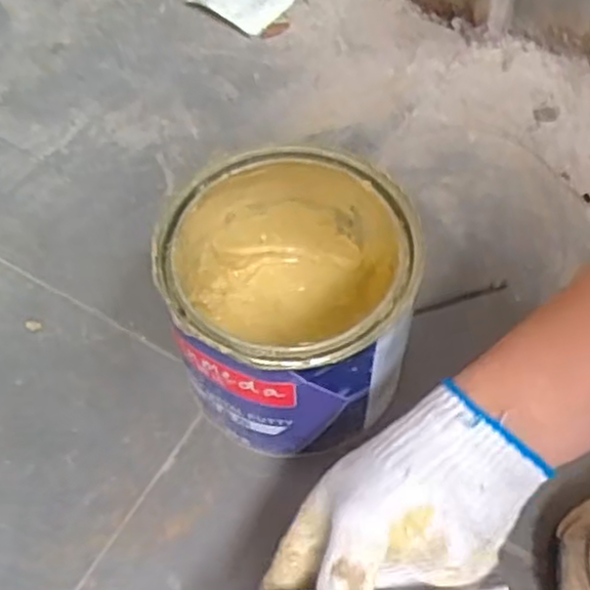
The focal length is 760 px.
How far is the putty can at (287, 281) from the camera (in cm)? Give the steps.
Edge pixels: (287, 148), (287, 456)
Physical size ≈ 20.6 cm
Size in the image = 456 − 148 = 308 px
Distance from the camera = focal length × physical size / size in the image = 760 × 20.6 / 308 = 50.8 cm
